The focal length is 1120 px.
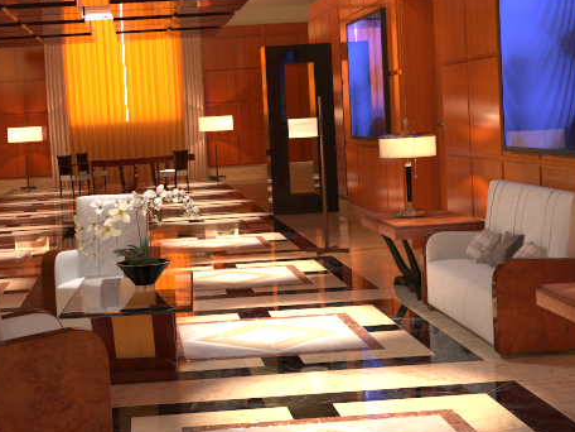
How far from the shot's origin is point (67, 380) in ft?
16.1

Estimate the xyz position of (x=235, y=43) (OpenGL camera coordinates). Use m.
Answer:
(-1.31, 4.30, -27.79)

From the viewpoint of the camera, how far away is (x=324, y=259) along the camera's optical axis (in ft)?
37.6

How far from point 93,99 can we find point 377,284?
61.8ft

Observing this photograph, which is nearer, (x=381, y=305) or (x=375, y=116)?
(x=381, y=305)

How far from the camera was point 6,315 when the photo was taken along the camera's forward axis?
5438 mm

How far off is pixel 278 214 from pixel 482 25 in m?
7.95

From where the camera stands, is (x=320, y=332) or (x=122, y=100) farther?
(x=122, y=100)

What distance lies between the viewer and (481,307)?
6932mm

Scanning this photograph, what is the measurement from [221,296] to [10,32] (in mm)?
12445

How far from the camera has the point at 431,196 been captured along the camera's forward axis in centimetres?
1191

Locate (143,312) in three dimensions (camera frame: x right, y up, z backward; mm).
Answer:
(-771, -515, -5936)

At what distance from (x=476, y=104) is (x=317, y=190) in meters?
7.72

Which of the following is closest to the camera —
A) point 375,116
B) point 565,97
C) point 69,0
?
point 565,97

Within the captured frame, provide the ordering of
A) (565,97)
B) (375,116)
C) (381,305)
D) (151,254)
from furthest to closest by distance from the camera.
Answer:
(375,116) → (381,305) → (151,254) → (565,97)

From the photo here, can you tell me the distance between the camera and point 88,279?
725cm

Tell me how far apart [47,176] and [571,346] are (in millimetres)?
22187

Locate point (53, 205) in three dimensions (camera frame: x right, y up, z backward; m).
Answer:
(-4.45, 0.20, -20.98)

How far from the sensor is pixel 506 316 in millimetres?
6634

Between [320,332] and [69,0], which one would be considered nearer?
[320,332]

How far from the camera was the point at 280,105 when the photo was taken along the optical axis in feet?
54.0

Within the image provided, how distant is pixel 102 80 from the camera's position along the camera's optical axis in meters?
27.4

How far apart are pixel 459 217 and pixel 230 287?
216cm
